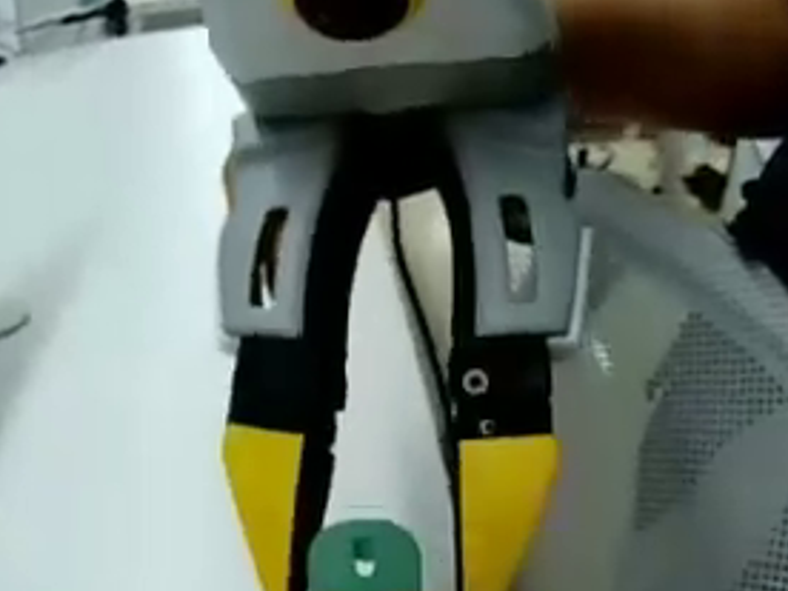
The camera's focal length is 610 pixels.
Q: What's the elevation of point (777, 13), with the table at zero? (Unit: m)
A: Its height is 0.257m.
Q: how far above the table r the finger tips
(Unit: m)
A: The tips are 0.151m up.
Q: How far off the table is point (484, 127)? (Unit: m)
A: It's 0.220m up.
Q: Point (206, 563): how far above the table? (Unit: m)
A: It's 0.000m up.
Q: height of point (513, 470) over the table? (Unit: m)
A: Its height is 0.167m.
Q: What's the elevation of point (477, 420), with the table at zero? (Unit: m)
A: Its height is 0.173m.
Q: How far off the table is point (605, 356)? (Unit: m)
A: It's 0.084m up.
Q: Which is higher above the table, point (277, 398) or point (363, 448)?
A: Point (277, 398) is higher.
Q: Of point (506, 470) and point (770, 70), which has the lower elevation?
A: Point (506, 470) is lower.
